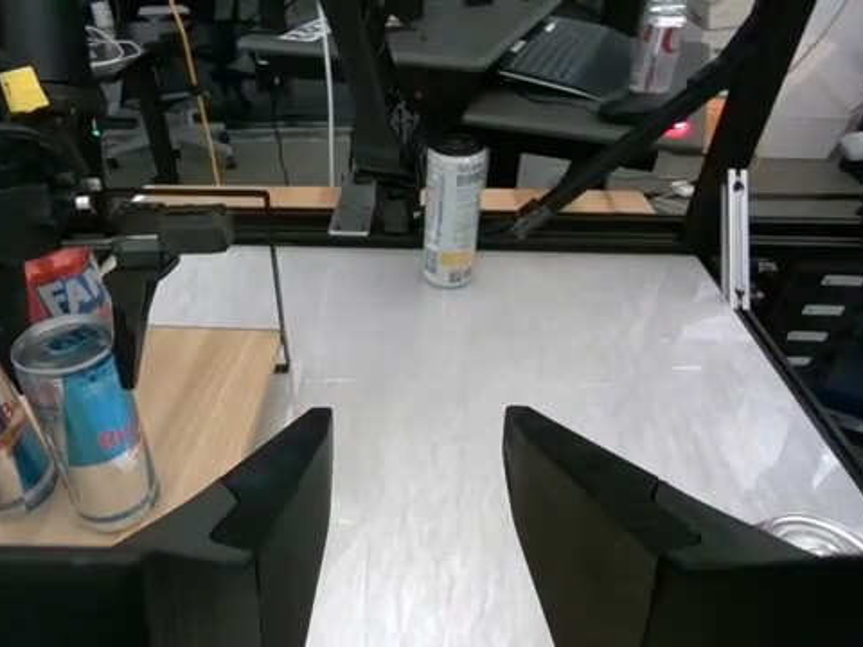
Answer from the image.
Q1. Direction check: does moving the red can at (62,275) to the silver can at (457,155) mean going left or right in the image?
Options: left | right
A1. right

Q2. With respect to the picture, does the silver can at (457,155) head down or up to reach the red can at (62,275)?
Options: down | up
A2. down

Q3. If the gripper fingers can only open to 3 centimeters, is the silver can at (457,155) too wide to fit between them?
Options: Yes | No
A3. Yes

